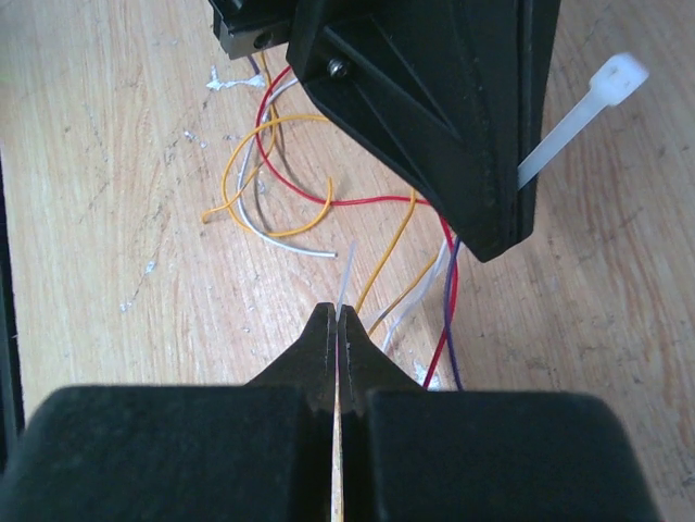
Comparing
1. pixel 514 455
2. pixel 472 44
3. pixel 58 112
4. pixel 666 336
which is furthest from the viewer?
pixel 58 112

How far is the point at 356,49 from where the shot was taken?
110 mm

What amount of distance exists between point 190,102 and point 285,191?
90 millimetres

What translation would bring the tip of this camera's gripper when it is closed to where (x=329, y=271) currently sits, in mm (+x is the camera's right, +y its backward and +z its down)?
(-4, -57, -14)

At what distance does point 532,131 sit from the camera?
0.108m

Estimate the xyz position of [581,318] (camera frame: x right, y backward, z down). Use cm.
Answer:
(9.1, -16.7, 2.1)

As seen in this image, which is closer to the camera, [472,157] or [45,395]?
[472,157]

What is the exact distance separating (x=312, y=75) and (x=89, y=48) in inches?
9.96

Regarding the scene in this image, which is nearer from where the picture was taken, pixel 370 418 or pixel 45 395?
pixel 370 418

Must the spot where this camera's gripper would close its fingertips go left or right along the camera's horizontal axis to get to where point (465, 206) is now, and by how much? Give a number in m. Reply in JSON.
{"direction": "right", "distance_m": 0.038}

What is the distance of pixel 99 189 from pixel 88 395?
0.277 metres

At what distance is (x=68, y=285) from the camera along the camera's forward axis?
0.265m

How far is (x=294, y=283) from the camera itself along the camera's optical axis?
0.212 metres

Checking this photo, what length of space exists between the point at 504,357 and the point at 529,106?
0.349 feet

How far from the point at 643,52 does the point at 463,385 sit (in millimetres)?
156

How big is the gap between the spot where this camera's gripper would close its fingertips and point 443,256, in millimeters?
65

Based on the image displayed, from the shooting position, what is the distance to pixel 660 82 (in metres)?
0.169

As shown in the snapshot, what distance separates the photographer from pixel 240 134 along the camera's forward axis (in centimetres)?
23.6

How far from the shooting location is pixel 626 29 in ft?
0.579

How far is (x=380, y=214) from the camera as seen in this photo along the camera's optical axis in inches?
7.94

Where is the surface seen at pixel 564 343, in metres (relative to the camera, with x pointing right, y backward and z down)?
(0.085, -0.168, 0.031)

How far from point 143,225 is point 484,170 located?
0.693ft

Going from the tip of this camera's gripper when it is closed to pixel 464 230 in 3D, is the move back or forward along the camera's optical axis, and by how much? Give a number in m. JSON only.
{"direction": "back", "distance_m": 0.022}

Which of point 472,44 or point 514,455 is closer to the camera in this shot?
point 514,455

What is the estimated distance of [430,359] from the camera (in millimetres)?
185

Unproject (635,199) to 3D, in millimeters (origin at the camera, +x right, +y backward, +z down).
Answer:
(113, -167, -25)

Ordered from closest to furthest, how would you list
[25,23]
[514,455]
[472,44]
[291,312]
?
[514,455]
[472,44]
[291,312]
[25,23]
